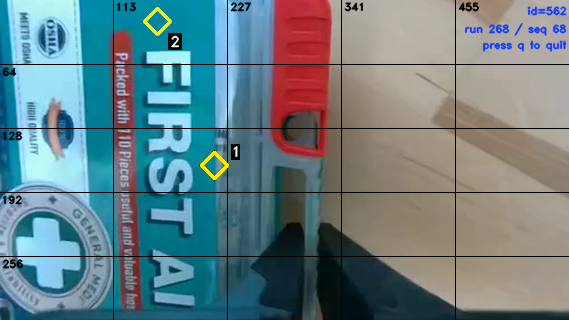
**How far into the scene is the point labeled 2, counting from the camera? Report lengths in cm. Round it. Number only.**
8

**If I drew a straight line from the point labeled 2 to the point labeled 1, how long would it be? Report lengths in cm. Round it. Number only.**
3

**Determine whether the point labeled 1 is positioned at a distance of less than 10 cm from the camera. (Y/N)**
Y.

